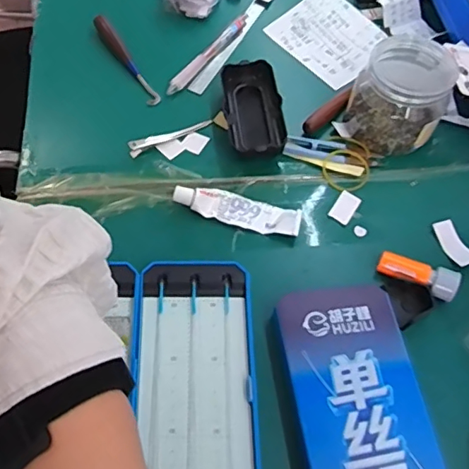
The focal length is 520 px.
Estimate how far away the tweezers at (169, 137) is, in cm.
49.7
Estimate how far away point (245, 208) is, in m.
0.44
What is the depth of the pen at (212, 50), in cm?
55.5
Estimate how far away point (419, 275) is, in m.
0.41
